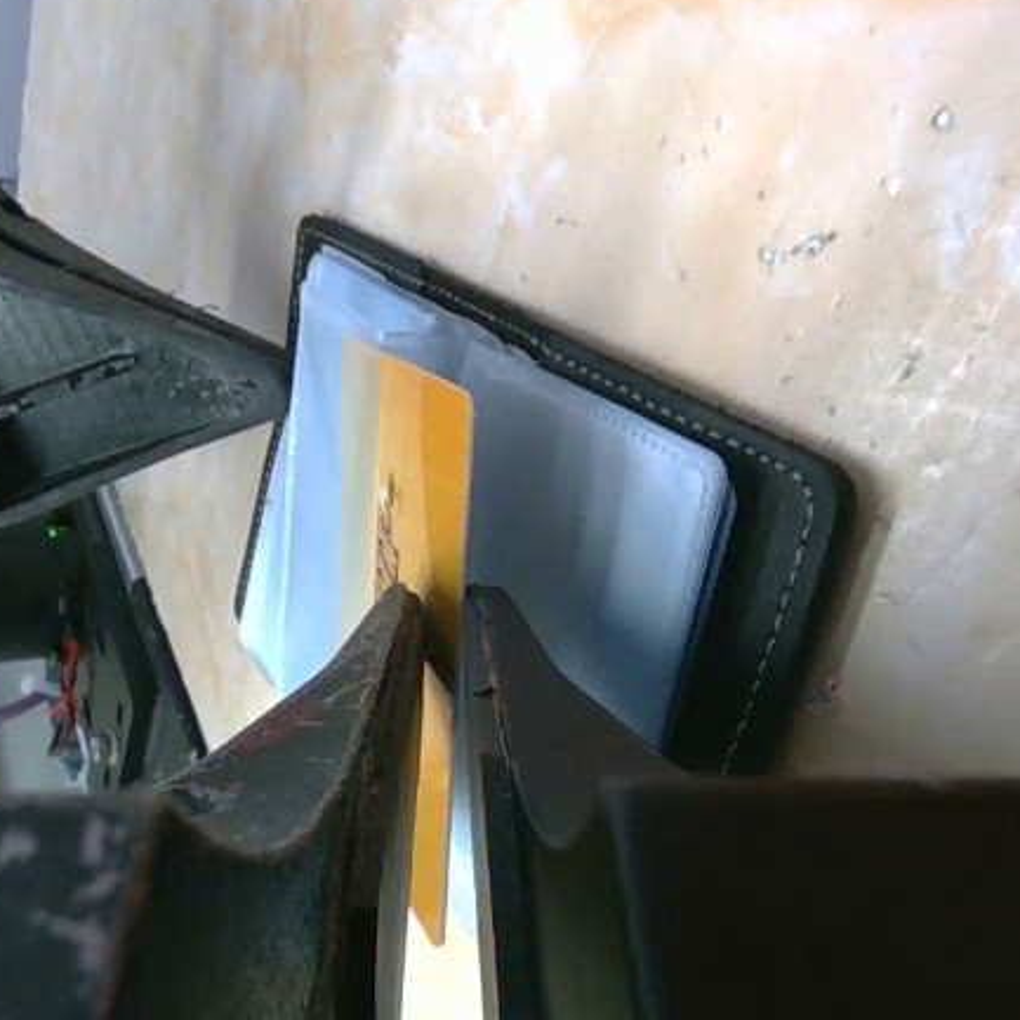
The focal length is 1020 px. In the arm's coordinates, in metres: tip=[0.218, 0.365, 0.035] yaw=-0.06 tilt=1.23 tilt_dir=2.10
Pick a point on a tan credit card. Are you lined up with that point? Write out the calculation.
Tan credit card: pixel (408, 413)
Where the gripper would land if lowered vertically: (569, 594)
Error right in the image: about -0.003 m
Error up in the image: about 0.027 m
Image right, in the arm's axes = (cos(yaw), sin(yaw)) = (cos(-0.06), sin(-0.06)) = (0.998, -0.060)
Image up, in the arm's axes = (-sin(yaw), cos(yaw)) = (0.060, 0.998)
Move = error right * image right + error up * image up = -0.003 * (0.998, -0.060) + 0.027 * (0.060, 0.998) = (-0.001, 0.027) m
Goal = tip + move = (0.218, 0.365) + (-0.001, 0.027) = (0.217, 0.392) m
Length of the move = sqrt((-0.001)^2 + 0.027^2) = 0.027 m
Lined up (within 0.02 m)? 0.027 >= 0.02, so no
